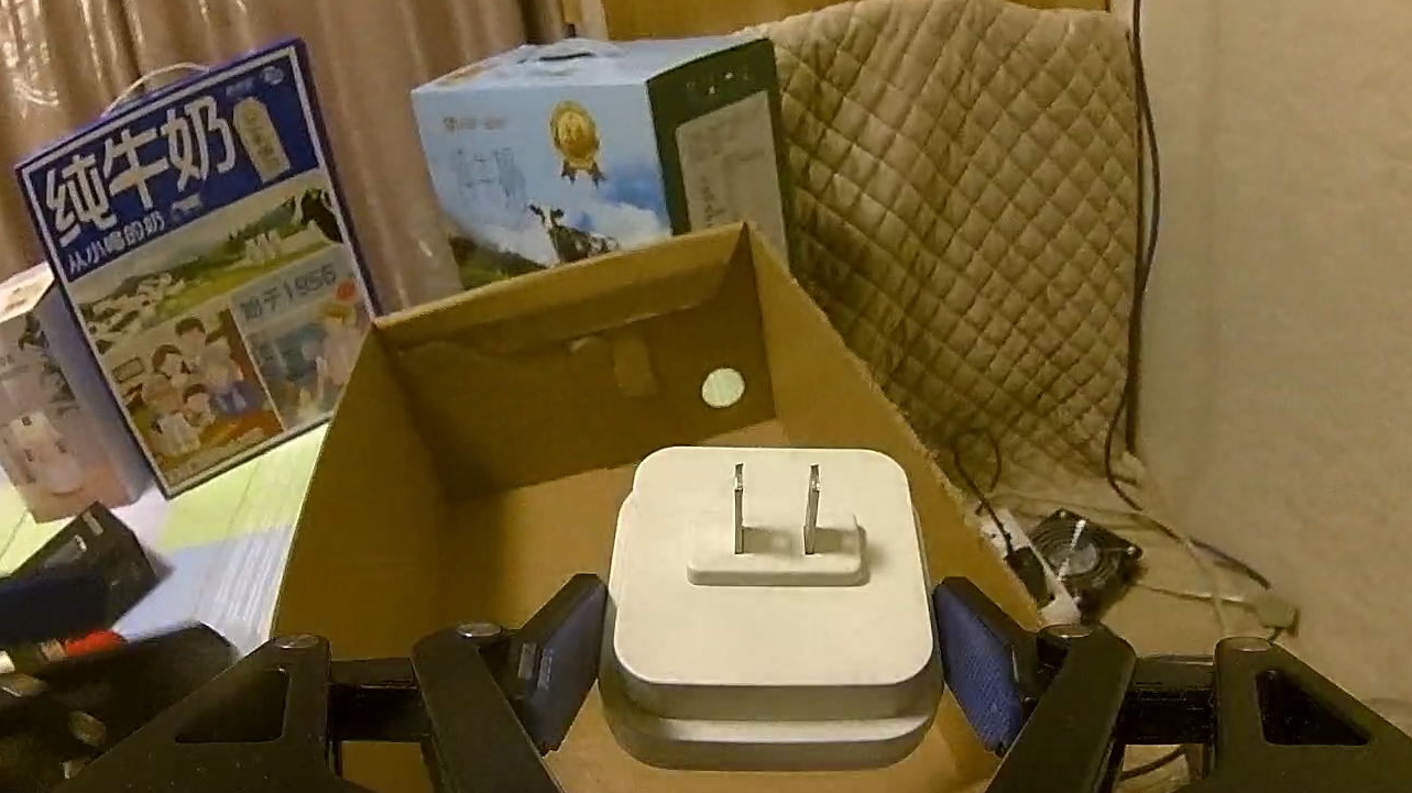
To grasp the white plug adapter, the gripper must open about 5.0 centimetres.
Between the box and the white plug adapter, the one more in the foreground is the white plug adapter.
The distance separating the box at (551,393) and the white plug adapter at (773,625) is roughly 35.3 centimetres.
